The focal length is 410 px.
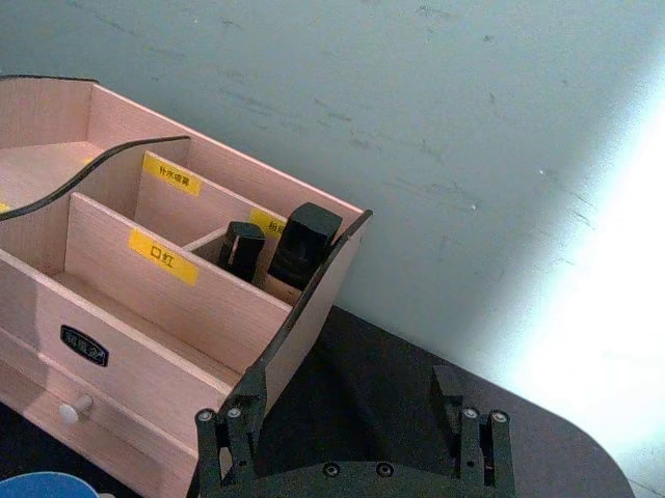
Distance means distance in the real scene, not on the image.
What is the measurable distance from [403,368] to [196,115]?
0.331m

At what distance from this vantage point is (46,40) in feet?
1.460

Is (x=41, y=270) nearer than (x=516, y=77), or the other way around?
(x=41, y=270)

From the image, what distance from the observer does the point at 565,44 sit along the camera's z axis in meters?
0.315

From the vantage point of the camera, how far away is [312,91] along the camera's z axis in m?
0.383

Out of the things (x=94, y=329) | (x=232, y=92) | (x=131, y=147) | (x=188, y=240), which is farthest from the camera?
(x=232, y=92)

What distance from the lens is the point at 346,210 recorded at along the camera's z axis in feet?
1.032

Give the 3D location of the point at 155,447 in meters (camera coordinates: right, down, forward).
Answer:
(-0.095, 0.108, 0.220)

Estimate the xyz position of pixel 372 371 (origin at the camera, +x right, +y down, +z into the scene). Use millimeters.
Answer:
(38, 110, 367)

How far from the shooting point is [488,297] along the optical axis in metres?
0.411

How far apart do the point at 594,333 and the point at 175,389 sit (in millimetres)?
389

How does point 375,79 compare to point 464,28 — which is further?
point 375,79

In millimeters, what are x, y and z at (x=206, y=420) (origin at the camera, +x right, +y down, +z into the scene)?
(-41, 57, 134)

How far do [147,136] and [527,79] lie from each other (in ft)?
1.060

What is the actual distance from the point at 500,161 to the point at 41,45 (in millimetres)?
501

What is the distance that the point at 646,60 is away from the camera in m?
0.305

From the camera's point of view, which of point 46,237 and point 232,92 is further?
point 232,92

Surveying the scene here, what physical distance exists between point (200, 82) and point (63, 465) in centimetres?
34.5

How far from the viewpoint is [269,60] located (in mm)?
384

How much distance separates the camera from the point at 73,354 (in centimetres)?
20.9

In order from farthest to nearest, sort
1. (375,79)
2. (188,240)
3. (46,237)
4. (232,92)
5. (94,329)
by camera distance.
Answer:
(232,92) > (375,79) > (188,240) > (46,237) > (94,329)

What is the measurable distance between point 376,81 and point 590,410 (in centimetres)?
40.2

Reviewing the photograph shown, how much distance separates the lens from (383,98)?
1.205 ft
